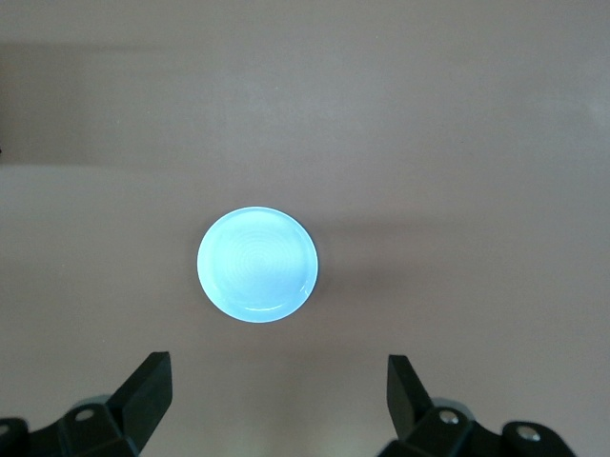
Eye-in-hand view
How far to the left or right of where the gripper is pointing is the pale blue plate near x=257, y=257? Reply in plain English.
Lining my fingers up with the pale blue plate takes a sideways move of 6.3 cm left.

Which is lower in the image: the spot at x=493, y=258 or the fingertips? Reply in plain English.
The fingertips are lower in the image.

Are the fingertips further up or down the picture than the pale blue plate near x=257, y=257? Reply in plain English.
In the picture, the fingertips appear further down.

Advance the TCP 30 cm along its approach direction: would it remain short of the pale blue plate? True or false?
True.

